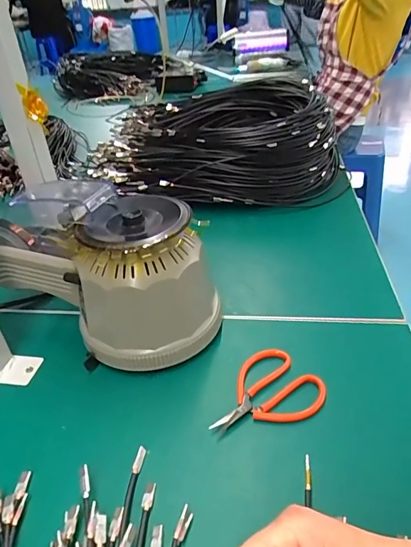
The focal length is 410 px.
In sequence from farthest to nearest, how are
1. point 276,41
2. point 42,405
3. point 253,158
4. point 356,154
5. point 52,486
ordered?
point 276,41 > point 356,154 > point 253,158 > point 42,405 > point 52,486

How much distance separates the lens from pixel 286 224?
72.3 cm

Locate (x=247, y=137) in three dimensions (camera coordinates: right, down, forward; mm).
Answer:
(72, -234, 698)

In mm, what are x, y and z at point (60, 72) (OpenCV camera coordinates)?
(-641, -889, 1789)

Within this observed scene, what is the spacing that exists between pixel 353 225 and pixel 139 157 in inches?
16.26

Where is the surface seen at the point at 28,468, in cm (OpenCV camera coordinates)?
(-15.3, 16.9, 35.2)

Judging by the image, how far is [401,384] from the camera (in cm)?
38.4

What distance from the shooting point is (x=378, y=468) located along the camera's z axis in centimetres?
34.0

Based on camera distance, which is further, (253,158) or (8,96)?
(253,158)

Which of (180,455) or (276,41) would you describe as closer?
(180,455)

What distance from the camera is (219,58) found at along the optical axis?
7.363 ft

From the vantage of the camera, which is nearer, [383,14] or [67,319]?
[67,319]

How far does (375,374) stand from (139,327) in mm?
237

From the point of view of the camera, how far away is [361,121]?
64.66 inches

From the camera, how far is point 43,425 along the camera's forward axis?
0.391 metres

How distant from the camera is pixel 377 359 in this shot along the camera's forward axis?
1.363 ft

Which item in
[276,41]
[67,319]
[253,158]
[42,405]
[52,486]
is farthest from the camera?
[276,41]

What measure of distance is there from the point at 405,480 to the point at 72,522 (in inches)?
10.39

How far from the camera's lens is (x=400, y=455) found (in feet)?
1.118

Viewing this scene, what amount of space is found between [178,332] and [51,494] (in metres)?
0.175

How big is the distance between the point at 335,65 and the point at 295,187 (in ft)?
3.563

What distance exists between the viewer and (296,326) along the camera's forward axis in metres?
0.473

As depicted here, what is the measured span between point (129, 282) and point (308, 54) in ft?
5.557
